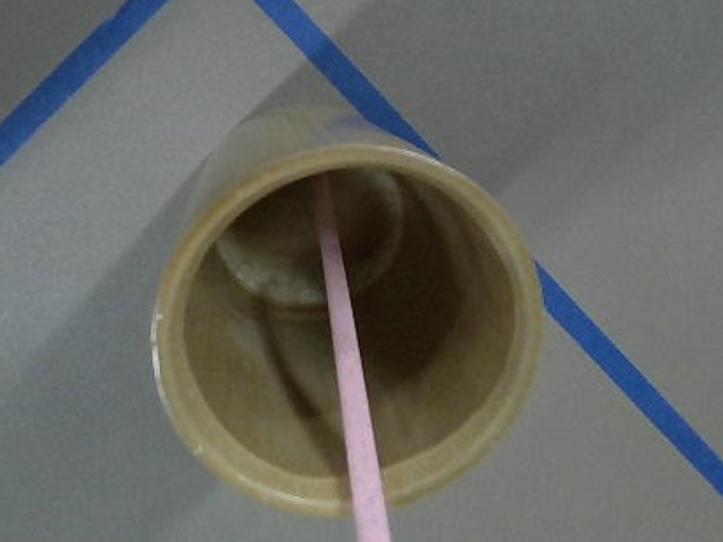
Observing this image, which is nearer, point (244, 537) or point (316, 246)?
point (316, 246)

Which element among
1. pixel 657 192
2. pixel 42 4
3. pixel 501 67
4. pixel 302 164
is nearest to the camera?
pixel 302 164

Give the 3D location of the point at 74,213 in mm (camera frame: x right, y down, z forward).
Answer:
(-101, -20, 282)

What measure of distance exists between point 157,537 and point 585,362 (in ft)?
0.598

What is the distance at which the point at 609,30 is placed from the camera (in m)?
0.291

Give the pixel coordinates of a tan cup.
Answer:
(472, 342)

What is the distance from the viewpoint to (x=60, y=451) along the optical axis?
30.7 cm

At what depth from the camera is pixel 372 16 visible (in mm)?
278

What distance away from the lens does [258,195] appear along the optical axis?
6.18 inches

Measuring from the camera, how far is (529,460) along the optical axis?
1.105ft

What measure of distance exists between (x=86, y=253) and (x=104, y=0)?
0.088 m

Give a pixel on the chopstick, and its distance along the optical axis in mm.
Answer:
(351, 379), 186 mm

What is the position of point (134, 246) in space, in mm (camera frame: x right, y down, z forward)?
(-82, -9, 289)

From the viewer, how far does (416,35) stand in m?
0.282

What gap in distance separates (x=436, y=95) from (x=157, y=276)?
0.120 m

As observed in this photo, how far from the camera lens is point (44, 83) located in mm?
268

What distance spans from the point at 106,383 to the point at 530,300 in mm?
183

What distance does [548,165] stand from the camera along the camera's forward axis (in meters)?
0.303

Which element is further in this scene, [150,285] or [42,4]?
[150,285]
